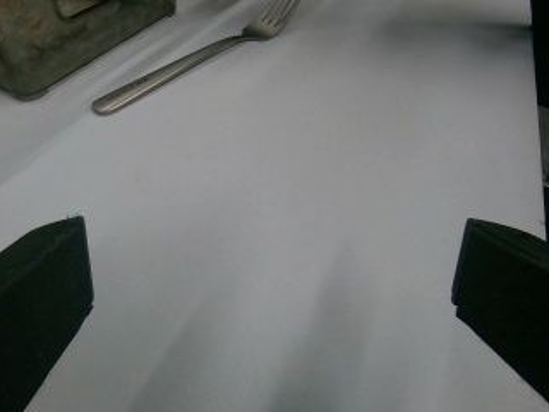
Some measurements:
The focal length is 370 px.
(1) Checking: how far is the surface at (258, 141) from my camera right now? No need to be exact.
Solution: ~203 mm
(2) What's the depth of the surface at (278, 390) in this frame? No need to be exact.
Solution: ~125 mm
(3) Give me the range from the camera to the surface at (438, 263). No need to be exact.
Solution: ~172 mm
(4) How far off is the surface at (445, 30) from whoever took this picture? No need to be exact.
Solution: ~335 mm
